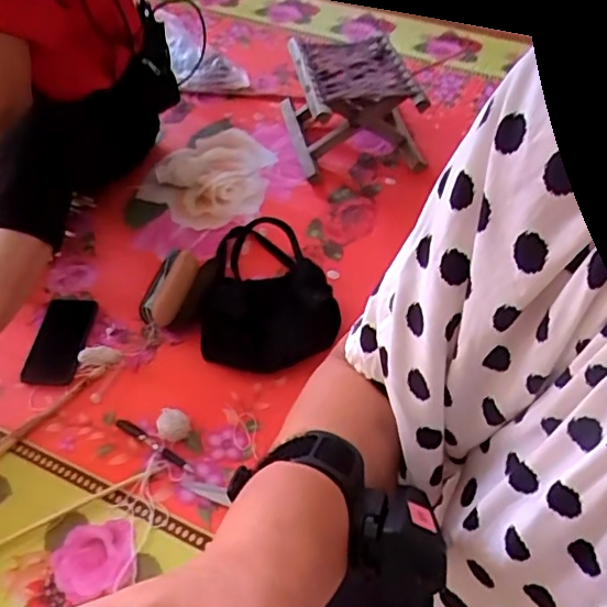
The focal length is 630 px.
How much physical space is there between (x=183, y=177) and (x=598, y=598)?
3.590ft

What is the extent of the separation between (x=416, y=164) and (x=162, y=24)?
2.198 ft

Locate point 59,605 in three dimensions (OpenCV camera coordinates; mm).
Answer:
(-284, 352, 734)

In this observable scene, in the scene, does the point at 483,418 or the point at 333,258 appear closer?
the point at 483,418

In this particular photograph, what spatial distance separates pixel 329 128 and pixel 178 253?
41.6cm

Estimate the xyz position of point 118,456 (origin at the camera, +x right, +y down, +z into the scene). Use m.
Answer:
(-0.252, 0.209, 0.856)

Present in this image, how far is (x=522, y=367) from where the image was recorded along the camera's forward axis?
11.37 inches

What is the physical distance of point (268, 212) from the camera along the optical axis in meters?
1.204

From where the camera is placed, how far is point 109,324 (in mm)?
1000

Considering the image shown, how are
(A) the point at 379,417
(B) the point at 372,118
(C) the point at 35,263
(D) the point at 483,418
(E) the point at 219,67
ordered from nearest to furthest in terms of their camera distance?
(D) the point at 483,418 < (A) the point at 379,417 < (C) the point at 35,263 < (B) the point at 372,118 < (E) the point at 219,67

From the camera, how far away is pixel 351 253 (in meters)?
1.130

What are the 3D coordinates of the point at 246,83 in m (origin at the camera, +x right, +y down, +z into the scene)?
(-0.142, -0.553, 1.578)

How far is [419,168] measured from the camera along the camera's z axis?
1.326 m

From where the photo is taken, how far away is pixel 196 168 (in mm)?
1257

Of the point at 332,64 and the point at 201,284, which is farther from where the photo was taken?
the point at 332,64

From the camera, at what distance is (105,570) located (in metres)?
0.767

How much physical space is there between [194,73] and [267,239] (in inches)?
23.20

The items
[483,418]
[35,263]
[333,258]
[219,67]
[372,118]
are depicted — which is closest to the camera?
[483,418]

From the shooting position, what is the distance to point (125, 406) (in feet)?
2.993

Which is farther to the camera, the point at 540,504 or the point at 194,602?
the point at 540,504

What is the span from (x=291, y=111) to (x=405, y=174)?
332 mm

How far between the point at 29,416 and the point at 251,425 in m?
0.311

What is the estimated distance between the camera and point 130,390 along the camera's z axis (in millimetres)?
926
